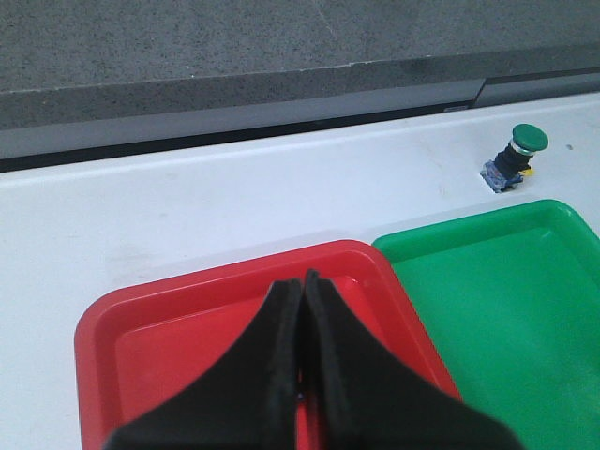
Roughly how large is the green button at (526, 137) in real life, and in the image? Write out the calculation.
Real span ≈ 3.5 cm
Opposite edges: (513, 137), (547, 137)
Span in the image = 547 - 513 = 34 px
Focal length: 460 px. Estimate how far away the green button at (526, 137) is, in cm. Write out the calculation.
Distance = focal length × real span / span in the image = 460 × 3.5 / 34 = 47.4 cm
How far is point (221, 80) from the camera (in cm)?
44.7
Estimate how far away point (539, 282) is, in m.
0.464
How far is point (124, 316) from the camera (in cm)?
36.4
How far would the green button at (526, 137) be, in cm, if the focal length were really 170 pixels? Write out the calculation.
Distance = focal length × real span / span in the image = 170 × 3.5 / 34 = 17.5 cm
